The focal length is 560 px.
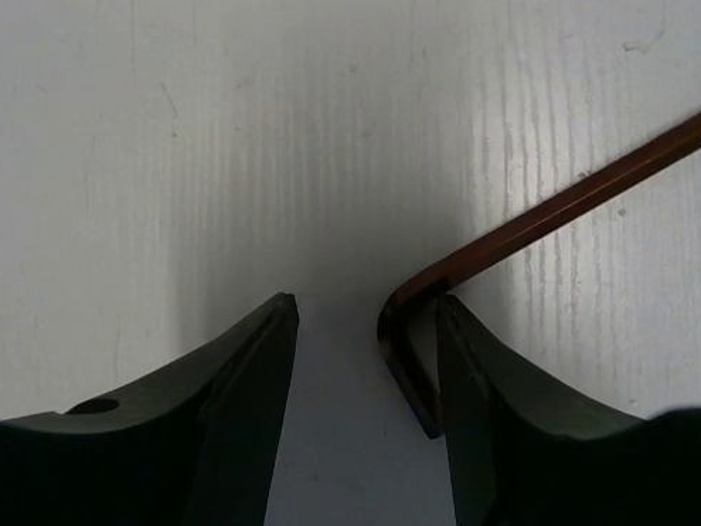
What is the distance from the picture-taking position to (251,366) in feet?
0.34

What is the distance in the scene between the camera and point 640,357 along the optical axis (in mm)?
142

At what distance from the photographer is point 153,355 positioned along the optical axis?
0.540ft

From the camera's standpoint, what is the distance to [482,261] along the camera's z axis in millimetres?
147

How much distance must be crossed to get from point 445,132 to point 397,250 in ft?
0.11

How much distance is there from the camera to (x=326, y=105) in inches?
5.98

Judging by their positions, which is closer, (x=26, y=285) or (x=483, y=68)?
(x=483, y=68)

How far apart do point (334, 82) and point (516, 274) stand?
0.235 feet

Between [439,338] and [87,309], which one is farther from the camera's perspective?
[87,309]

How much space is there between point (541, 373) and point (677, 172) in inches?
3.21

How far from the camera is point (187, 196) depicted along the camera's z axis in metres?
0.16

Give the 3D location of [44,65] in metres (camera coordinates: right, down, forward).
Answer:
(-0.089, -0.058, 0.165)

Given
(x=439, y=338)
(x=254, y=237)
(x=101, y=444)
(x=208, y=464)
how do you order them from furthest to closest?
(x=254, y=237) → (x=439, y=338) → (x=208, y=464) → (x=101, y=444)

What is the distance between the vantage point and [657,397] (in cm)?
14.1

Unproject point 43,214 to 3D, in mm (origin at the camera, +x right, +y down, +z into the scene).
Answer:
(-90, -14, 168)

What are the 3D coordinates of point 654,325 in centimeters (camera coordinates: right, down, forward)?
(8.0, 1.6, 14.0)

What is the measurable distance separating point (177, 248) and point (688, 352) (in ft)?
0.47

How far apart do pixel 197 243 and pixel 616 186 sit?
11.6 cm

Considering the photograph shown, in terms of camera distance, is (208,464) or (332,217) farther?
(332,217)

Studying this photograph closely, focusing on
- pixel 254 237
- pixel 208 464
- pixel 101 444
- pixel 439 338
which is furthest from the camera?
pixel 254 237

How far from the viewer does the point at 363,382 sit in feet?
0.51

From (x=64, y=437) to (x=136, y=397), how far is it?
0.126ft

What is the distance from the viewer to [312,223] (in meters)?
0.15
